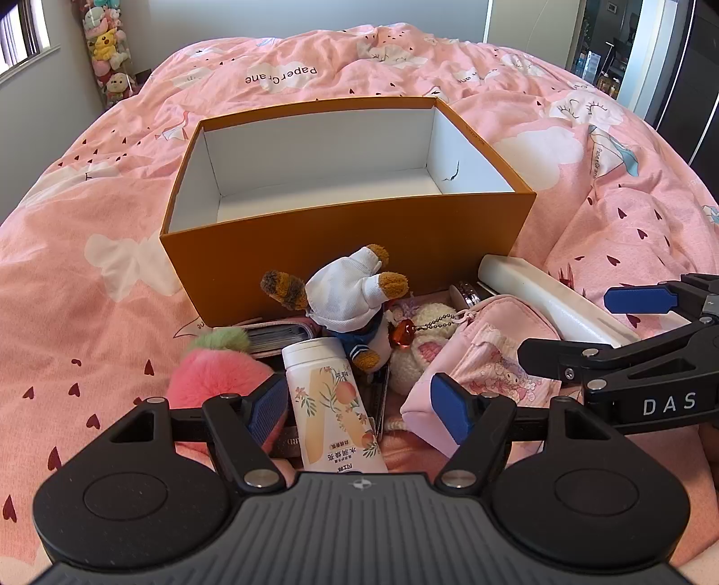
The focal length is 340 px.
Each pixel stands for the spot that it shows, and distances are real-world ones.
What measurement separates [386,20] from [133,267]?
217.7 centimetres

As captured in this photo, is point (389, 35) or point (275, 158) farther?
point (389, 35)

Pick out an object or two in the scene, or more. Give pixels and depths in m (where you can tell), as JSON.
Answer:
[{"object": "bottle", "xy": [330, 396], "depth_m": 0.209}, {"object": "box", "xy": [346, 251]}]

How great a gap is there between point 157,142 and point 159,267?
0.373m

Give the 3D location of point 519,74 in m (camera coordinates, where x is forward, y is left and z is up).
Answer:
(0.742, -0.469, 0.665)

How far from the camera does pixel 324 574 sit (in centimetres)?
3.7

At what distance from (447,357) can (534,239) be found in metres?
0.223

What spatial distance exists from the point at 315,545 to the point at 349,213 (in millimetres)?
209

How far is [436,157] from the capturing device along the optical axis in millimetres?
415

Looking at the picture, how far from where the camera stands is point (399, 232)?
252mm

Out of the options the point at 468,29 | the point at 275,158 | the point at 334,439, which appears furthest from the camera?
the point at 468,29

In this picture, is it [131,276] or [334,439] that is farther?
[131,276]

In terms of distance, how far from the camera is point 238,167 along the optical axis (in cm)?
38.5

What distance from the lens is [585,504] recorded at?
44 mm

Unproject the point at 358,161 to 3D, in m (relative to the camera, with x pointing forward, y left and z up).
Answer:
(0.426, 0.003, 0.186)

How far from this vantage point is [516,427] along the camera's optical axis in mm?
86

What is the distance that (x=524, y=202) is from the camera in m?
0.255

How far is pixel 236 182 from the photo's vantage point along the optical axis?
15.83 inches
